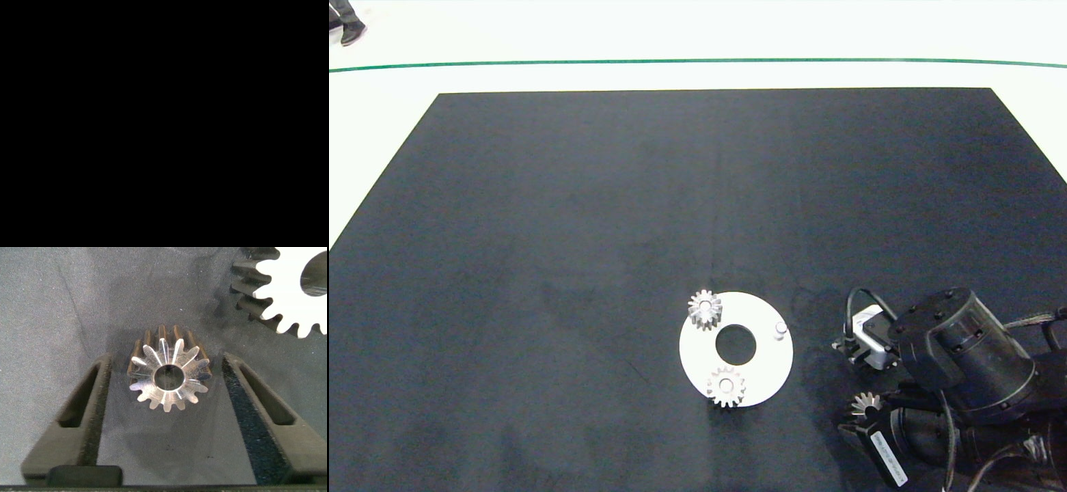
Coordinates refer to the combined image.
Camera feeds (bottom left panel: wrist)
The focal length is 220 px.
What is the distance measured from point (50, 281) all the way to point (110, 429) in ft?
0.33

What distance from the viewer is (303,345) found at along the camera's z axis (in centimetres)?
13.0

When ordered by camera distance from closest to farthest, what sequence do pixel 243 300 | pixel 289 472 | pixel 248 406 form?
1. pixel 289 472
2. pixel 248 406
3. pixel 243 300

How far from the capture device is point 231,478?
0.18 meters

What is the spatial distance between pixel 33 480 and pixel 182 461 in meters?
0.13

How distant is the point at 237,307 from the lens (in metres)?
0.12

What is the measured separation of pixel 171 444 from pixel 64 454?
0.11m

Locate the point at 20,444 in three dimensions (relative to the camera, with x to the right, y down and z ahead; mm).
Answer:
(-109, 57, 160)

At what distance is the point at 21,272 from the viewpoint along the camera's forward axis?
107 millimetres

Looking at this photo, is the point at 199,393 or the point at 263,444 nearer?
the point at 263,444

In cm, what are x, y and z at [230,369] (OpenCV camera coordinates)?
(3.3, 0.0, 11.3)

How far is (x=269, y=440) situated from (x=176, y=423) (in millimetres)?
83

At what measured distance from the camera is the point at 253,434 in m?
0.09

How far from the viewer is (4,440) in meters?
0.16

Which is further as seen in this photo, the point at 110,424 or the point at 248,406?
the point at 110,424

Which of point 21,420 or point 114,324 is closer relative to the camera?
point 114,324

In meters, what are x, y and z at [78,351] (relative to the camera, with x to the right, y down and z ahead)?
(-0.051, -0.011, 0.127)

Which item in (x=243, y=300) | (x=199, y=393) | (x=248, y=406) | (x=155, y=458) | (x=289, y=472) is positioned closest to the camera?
(x=289, y=472)

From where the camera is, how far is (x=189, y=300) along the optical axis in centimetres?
11.6

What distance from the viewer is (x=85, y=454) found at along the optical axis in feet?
0.22

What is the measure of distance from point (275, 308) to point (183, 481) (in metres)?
0.15

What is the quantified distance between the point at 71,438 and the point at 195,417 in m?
0.10

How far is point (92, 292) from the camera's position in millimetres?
113
